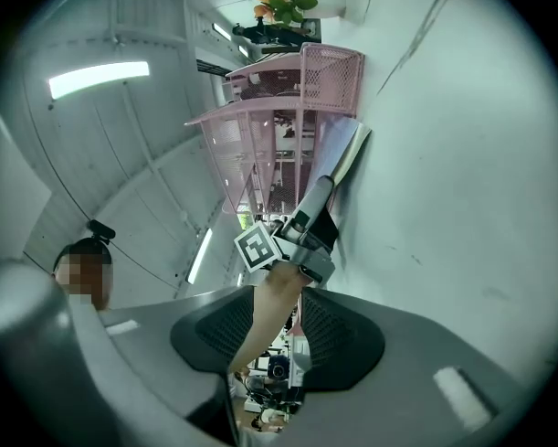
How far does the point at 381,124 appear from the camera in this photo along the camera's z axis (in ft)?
0.368

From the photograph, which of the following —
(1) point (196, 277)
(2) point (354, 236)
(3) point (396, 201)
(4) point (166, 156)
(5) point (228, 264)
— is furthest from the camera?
(5) point (228, 264)

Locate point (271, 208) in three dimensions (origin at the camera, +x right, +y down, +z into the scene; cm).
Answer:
(-1.7, -3.5, 32.6)

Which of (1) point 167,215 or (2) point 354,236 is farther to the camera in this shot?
(1) point 167,215

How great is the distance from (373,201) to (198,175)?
345.1cm

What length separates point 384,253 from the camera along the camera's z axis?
4.91 inches

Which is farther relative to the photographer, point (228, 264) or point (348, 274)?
point (228, 264)

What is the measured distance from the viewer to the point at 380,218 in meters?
0.135

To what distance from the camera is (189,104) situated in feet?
6.557

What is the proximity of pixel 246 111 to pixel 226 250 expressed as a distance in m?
4.712

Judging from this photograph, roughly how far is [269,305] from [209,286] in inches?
155.18

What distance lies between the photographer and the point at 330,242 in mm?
250

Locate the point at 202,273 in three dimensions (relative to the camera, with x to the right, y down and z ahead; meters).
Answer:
(-1.878, 1.237, 3.041)

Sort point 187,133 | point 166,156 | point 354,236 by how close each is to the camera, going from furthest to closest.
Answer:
1. point 187,133
2. point 166,156
3. point 354,236

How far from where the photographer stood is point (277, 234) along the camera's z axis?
0.212 meters

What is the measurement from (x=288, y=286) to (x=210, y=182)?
3754 millimetres

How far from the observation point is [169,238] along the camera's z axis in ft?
6.690

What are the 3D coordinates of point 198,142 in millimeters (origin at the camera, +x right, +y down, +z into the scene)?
(-1802, -1817, 2576)

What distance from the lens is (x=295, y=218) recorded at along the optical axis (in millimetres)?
216

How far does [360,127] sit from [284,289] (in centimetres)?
26.5

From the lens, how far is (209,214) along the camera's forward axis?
11.086ft

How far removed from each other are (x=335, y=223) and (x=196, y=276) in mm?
3456

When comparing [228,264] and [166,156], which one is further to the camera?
[228,264]
